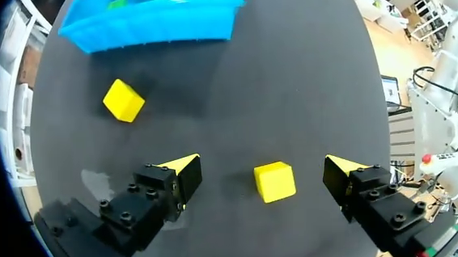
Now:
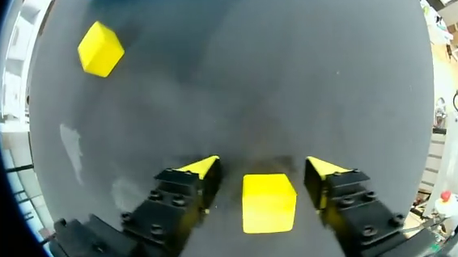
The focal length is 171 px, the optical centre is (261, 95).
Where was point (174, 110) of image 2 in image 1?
[196, 136]
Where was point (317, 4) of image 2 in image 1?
[277, 44]
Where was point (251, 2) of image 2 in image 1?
[232, 52]
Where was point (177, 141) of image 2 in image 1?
[203, 157]
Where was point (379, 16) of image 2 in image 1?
[324, 38]
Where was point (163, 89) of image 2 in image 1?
[185, 123]
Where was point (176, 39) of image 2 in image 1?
[186, 87]
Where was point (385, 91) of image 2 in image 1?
[336, 93]
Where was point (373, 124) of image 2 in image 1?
[332, 117]
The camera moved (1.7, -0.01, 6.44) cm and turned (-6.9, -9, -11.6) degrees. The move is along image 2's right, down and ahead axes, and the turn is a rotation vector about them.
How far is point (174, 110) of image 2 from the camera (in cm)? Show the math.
Same point in image 1: (196, 136)
Lens distortion: too large to triangulate
Depth ≈ 11.0 cm
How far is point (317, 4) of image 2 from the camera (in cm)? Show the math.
Same point in image 1: (277, 44)
Lens distortion: too large to triangulate
Depth ≈ 13.1 cm
